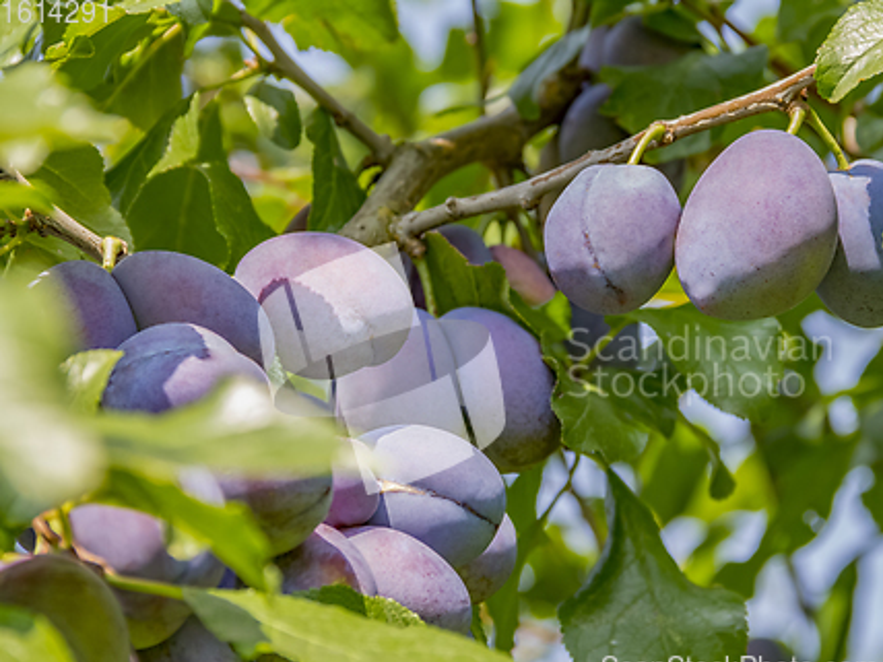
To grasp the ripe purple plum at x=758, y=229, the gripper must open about 3.7 cm.
